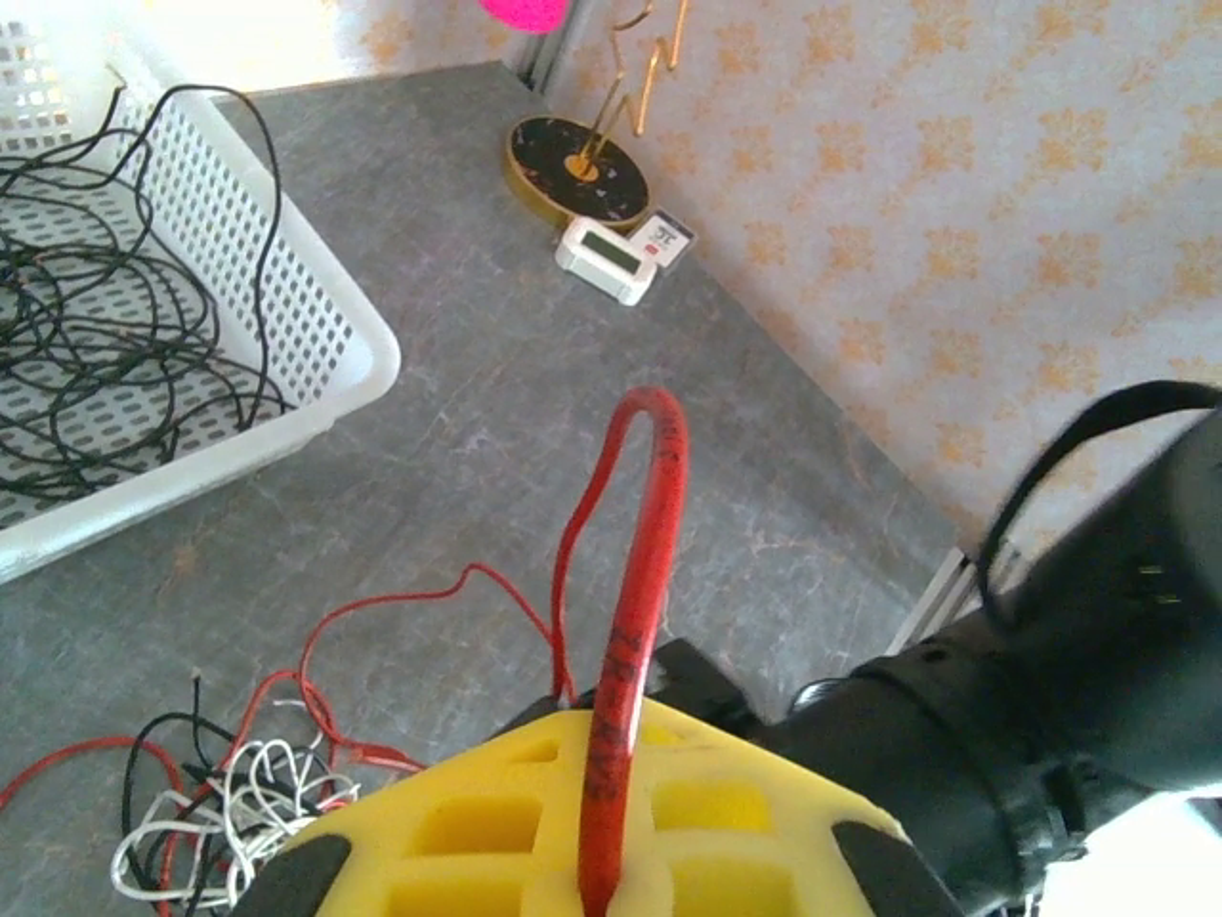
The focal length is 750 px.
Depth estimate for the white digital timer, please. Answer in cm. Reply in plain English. About 68.0 cm from the camera.
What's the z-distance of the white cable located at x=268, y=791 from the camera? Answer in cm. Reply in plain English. 38.0 cm or so.
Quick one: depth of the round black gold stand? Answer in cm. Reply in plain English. The round black gold stand sits about 73.5 cm away.
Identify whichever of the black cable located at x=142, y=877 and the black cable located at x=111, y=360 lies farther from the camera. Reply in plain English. The black cable located at x=111, y=360 is deeper.
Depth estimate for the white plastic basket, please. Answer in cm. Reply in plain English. About 48.5 cm from the camera.
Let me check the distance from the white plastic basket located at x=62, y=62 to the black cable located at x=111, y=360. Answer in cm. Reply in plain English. Estimated: 20.6 cm.
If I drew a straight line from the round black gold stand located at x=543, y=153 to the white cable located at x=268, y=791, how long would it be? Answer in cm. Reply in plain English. Just about 59.9 cm.
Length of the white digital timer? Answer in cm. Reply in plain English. Roughly 9.0 cm at its longest.
